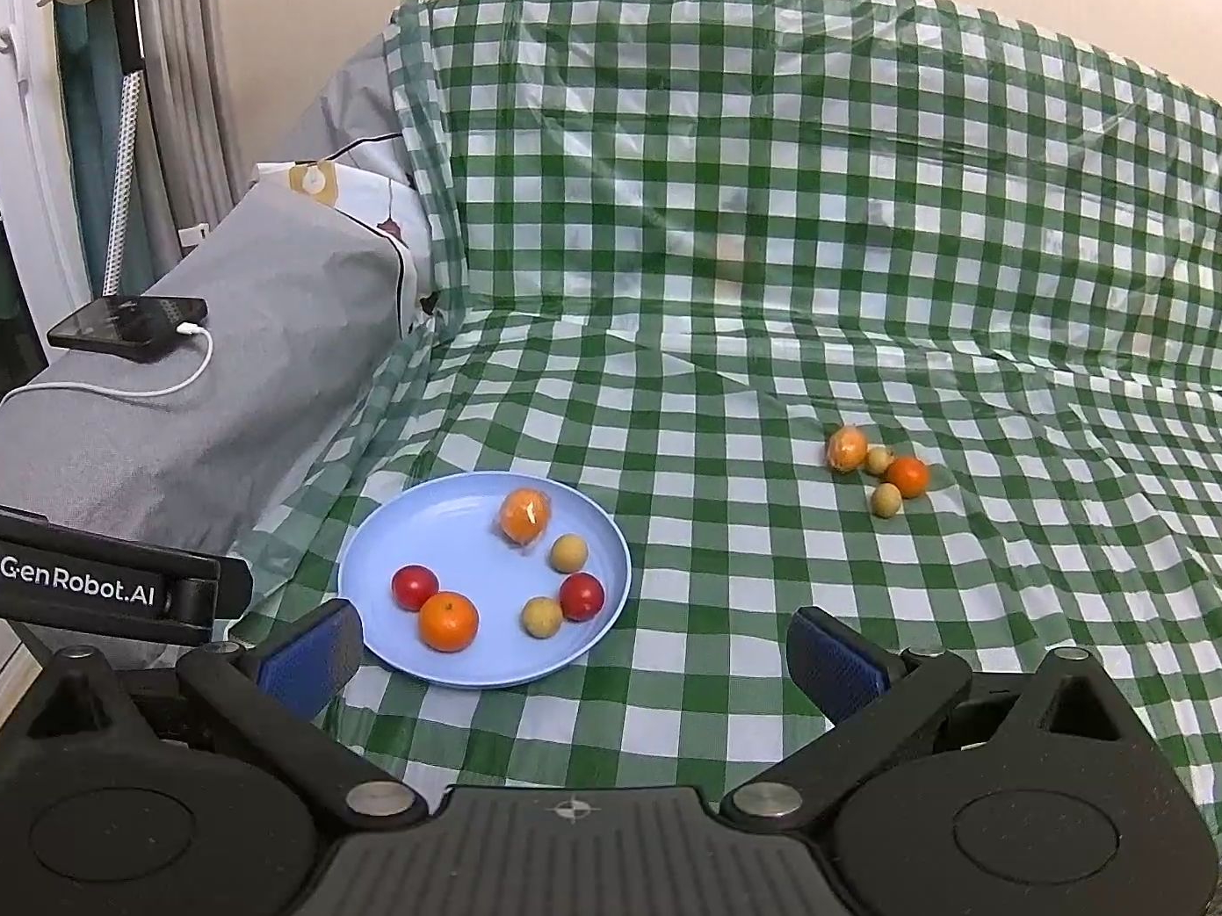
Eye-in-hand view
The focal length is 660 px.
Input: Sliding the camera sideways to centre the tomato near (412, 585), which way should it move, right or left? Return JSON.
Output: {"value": "left"}
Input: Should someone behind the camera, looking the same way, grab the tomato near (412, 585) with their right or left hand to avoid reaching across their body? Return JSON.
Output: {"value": "left"}
